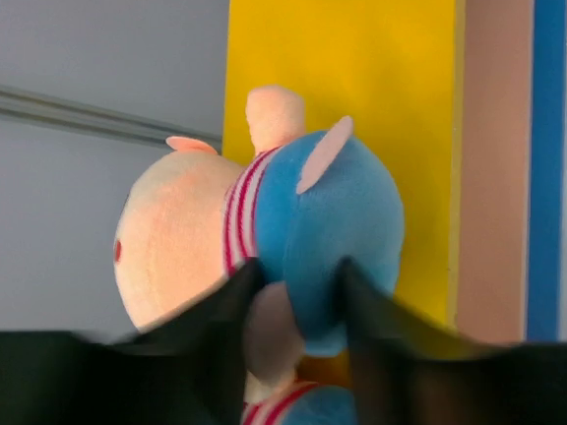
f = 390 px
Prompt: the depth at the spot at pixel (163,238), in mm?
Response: 159mm.

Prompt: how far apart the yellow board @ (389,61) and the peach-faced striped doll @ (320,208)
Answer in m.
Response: 0.137m.

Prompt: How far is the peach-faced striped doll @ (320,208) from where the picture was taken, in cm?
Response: 12.1cm.

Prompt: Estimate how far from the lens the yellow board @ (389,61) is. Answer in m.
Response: 0.217m.

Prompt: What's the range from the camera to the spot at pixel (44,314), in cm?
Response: 38.9cm.

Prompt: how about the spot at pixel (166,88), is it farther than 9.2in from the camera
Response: Yes.

